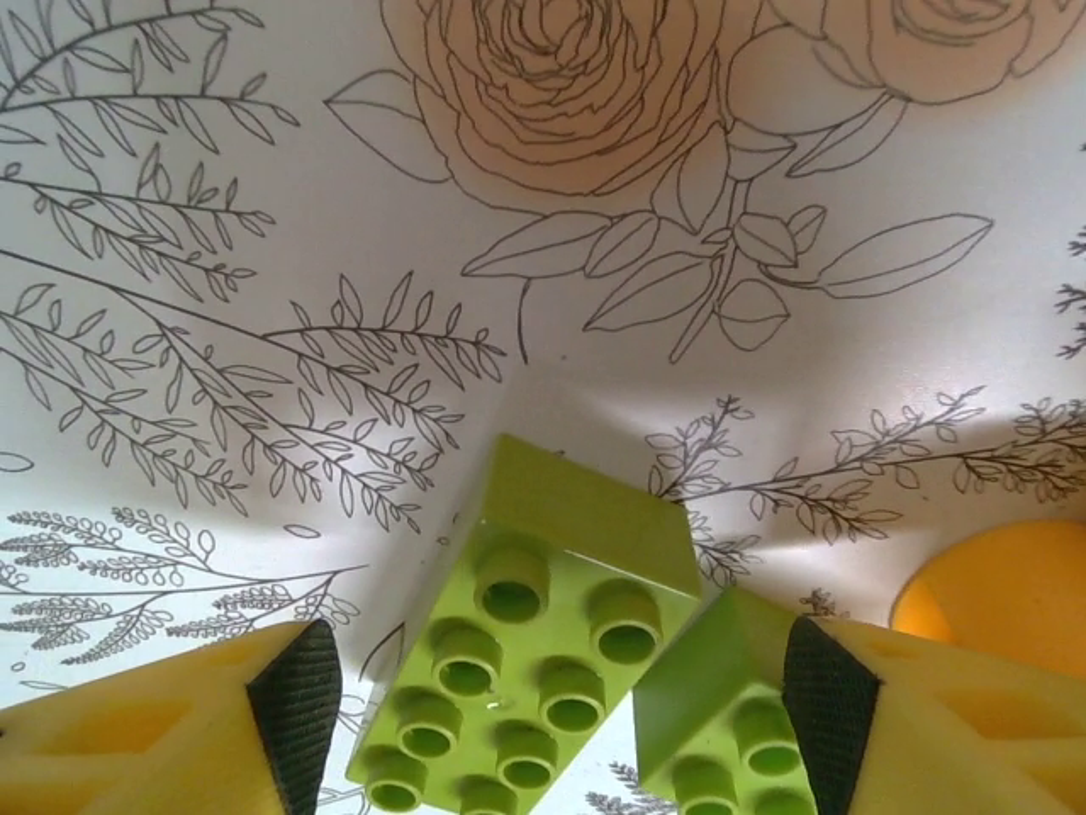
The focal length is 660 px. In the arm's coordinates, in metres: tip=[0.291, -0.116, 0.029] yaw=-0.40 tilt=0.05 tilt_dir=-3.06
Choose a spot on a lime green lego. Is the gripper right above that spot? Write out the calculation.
Lime green lego: at (570, 586)
Going straight down, the gripper lands at: (561, 650)
Gap right in the image: about 0.002 m
Gap up in the image: about 0.014 m
Image right, in the arm's axes = (cos(yaw), sin(yaw)) = (cos(-0.40), sin(-0.40)) = (0.921, -0.389)
Image up, in the arm's axes = (-sin(yaw), cos(yaw)) = (0.389, 0.921)
Move = gap right * image right + gap up * image up = 0.002 * (0.921, -0.389) + 0.014 * (0.389, 0.921) = (0.007, 0.012) m
Target = tip + move = (0.291, -0.116) + (0.007, 0.012) = (0.298, -0.104) m
Length of the move = sqrt(0.007^2 + 0.012^2) = 0.014 m
Lined up (within 0.02 m)? 0.014 < 0.02, so yes
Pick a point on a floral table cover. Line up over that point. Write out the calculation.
Floral table cover: at (740, 253)
Going straight down, the gripper lands at: (561, 650)
Gap right in the image: about 0.023 m
Gap up in the image: about 0.052 m
Image right, in the arm's axes = (cos(yaw), sin(yaw)) = (cos(-0.40), sin(-0.40)) = (0.921, -0.389)
Image up, in the arm's axes = (-sin(yaw), cos(yaw)) = (0.389, 0.921)
Move = gap right * image right + gap up * image up = 0.023 * (0.921, -0.389) + 0.052 * (0.389, 0.921) = (0.041, 0.039) m
Target = tip + move = (0.291, -0.116) + (0.041, 0.039) = (0.332, -0.077) m
Length of the move = sqrt(0.041^2 + 0.039^2) = 0.057 m
Lined up already (within 0.02 m)? 0.057 >= 0.02, so no
